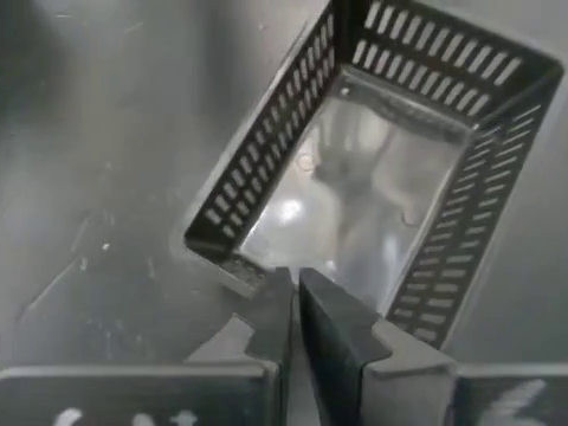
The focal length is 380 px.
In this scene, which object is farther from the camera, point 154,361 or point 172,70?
point 172,70

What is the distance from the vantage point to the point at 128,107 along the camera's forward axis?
21.6cm

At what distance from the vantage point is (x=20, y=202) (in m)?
0.20

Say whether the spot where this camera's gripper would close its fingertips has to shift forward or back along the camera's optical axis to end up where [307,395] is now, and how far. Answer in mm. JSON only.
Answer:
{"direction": "forward", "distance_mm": 68}

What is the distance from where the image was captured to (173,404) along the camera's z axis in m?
0.04

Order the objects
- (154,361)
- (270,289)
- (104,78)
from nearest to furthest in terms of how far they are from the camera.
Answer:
(270,289) → (154,361) → (104,78)

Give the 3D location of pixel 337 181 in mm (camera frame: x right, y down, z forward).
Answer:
(28, -16, 204)

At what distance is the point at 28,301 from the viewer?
0.19 metres

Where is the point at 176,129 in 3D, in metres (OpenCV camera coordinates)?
(-0.060, -0.047, 0.212)

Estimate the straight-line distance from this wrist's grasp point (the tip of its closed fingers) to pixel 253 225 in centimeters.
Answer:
9.0

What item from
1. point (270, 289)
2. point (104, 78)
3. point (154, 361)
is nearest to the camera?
point (270, 289)

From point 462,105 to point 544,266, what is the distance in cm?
9.1

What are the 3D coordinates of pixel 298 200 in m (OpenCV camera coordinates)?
(0.007, -0.006, 0.202)

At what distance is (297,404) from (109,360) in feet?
0.31

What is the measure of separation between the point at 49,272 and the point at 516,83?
251 mm

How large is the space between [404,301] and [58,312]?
170 mm

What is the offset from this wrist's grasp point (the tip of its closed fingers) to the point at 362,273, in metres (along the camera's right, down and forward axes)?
(0.036, 0.010, 0.083)

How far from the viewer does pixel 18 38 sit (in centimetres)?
22.7

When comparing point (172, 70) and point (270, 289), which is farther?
point (172, 70)

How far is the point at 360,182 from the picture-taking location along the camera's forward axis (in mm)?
204

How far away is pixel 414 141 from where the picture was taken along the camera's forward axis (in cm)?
20.9

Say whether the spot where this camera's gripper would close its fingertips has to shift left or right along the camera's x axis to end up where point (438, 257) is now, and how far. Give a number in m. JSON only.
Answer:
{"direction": "right", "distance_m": 0.066}

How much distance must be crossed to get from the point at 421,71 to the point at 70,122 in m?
0.20

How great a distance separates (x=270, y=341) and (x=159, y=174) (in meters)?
0.16

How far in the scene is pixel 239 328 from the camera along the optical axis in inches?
2.70

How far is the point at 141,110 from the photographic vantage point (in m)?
0.22

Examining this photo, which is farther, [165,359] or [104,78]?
[104,78]
